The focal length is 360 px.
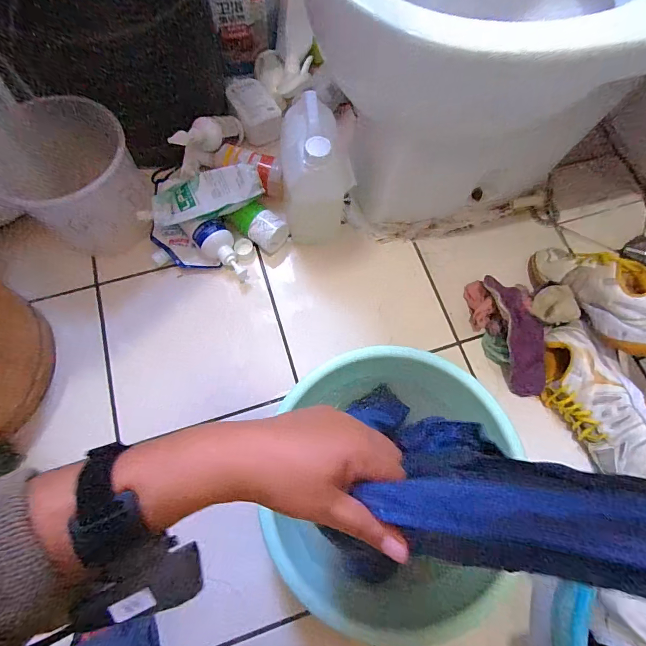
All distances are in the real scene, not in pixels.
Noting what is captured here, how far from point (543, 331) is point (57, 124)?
0.997 metres

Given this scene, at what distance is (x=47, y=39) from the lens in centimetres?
65.0

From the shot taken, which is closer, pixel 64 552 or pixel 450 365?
pixel 64 552

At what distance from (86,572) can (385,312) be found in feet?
1.968

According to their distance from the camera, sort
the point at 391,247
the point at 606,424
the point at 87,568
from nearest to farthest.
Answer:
the point at 87,568 < the point at 606,424 < the point at 391,247

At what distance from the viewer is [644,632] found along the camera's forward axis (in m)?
0.438

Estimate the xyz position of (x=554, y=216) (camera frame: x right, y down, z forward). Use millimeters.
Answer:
(496, -228, 766)

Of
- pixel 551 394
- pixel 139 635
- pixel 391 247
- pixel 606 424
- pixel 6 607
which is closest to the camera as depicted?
pixel 6 607

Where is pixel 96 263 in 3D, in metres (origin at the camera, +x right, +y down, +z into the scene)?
(-0.436, -0.115, 0.690)

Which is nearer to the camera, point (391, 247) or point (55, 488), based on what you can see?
point (55, 488)

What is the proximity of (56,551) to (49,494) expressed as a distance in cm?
3.1

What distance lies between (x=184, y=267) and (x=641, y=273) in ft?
2.596

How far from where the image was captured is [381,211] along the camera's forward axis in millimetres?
724

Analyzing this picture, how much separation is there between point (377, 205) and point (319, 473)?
60.0 centimetres

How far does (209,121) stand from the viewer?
0.670 metres

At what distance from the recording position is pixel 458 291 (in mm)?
707

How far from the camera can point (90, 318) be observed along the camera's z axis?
0.646 m

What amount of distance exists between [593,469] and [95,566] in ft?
2.307

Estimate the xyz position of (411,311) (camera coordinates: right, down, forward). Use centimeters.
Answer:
(17.5, -2.2, 70.5)

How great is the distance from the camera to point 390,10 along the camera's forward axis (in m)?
0.354

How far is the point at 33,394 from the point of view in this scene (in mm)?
574

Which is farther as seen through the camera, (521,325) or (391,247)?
(391,247)

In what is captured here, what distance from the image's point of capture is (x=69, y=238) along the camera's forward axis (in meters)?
0.648
